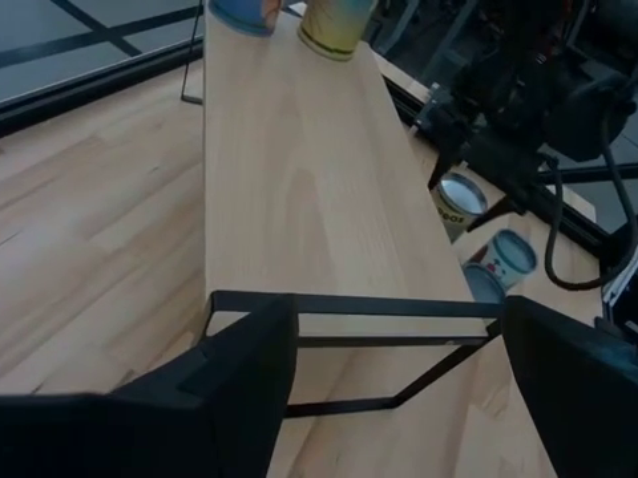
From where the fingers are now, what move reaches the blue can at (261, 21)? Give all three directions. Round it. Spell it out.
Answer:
left by eleven centimetres, up by twelve centimetres, forward by thirty-six centimetres
